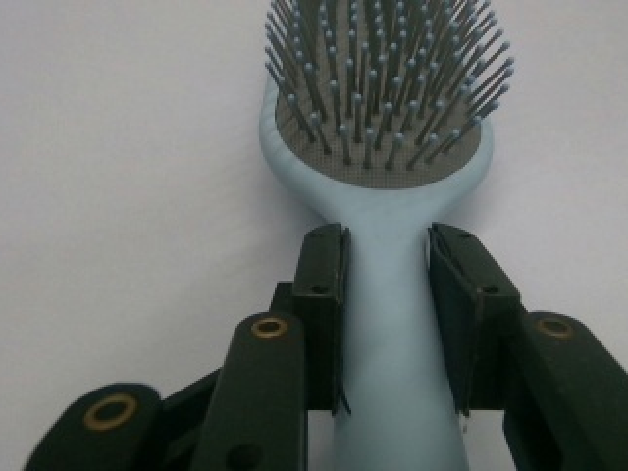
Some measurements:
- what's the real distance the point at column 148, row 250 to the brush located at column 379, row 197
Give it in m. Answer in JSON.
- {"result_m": 0.085}
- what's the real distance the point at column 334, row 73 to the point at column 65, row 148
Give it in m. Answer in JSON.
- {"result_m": 0.119}
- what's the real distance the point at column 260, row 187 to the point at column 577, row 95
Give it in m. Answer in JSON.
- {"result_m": 0.125}
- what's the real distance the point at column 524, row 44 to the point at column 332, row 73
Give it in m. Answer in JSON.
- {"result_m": 0.120}
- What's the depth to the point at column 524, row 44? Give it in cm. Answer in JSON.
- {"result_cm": 16.9}
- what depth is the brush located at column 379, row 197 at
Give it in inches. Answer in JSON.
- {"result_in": 3.6}
